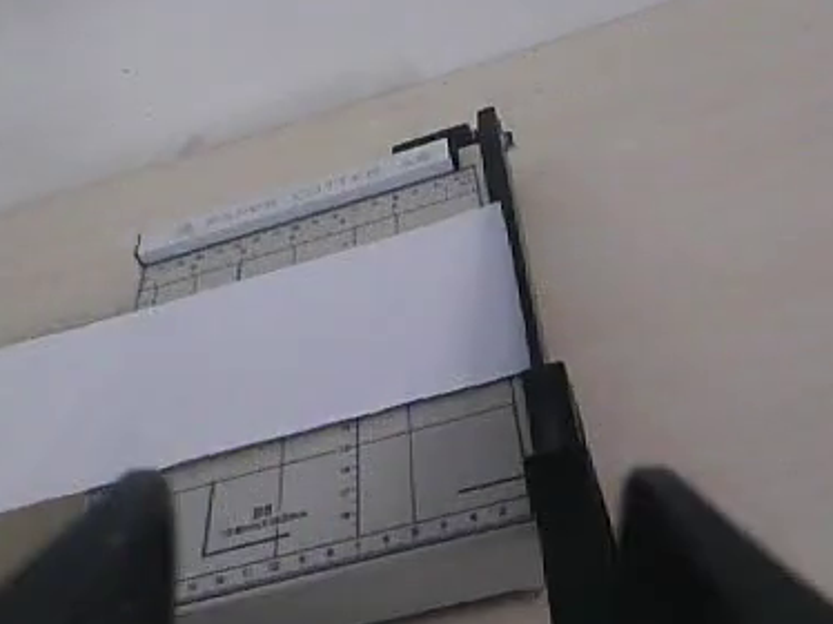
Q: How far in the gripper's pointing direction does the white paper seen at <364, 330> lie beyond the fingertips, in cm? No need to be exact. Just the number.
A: 30
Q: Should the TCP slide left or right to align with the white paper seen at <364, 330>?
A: left
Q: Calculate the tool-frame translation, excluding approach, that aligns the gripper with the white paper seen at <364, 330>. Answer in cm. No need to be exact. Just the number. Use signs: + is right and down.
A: [-1, 11]
